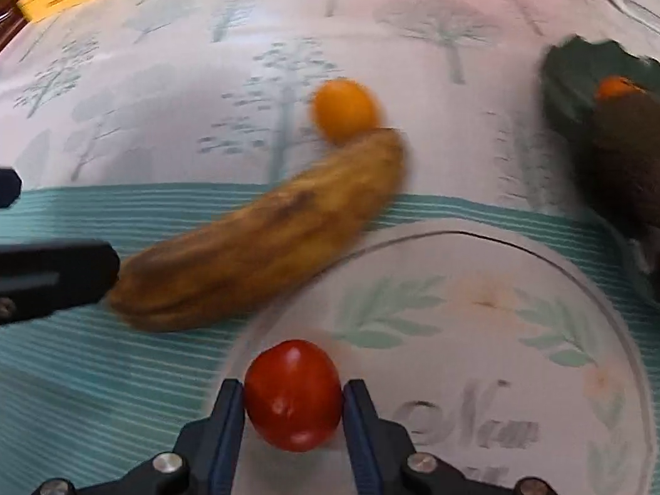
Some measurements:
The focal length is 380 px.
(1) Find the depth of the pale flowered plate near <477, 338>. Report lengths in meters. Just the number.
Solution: 0.137
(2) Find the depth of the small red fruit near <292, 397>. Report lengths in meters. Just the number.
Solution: 0.111
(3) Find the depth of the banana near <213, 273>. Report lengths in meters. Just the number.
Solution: 0.127
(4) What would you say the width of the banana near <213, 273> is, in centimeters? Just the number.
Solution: 3.4
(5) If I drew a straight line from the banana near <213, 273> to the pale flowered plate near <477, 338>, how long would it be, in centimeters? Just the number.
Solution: 10.3
